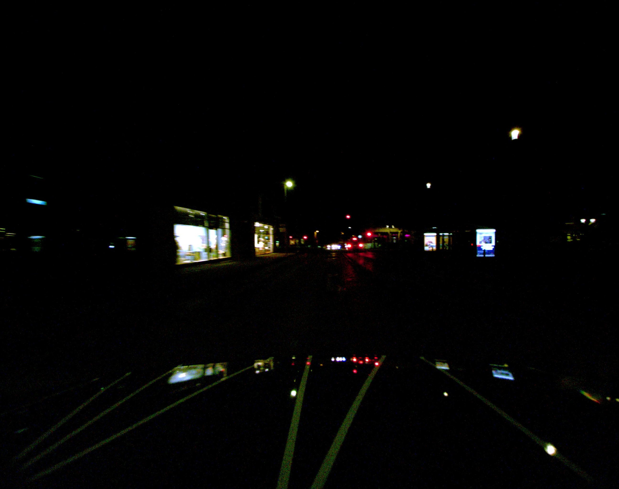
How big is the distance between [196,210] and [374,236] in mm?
38190

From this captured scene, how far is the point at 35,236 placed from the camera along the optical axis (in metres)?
11.4

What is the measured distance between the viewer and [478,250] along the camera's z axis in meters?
14.9

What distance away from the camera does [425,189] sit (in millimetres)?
46375

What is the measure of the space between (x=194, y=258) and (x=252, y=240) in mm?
8197

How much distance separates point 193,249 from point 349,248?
801 inches

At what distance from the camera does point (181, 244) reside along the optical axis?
13262mm

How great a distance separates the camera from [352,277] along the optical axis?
9988 millimetres

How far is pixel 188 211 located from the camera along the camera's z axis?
14.1m

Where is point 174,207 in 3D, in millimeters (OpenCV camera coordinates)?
(-7267, -2101, 11604)

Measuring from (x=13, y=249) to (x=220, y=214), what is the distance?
994 cm

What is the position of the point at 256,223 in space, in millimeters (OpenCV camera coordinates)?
(-5701, -2490, 22906)

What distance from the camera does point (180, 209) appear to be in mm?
13064

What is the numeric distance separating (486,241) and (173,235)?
19636mm

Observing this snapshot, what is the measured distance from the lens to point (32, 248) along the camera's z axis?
11.3m

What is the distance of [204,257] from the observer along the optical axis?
15554 millimetres

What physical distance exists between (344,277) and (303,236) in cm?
5050

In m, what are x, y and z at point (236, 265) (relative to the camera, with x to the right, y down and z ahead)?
(-5.11, 1.26, 14.88)
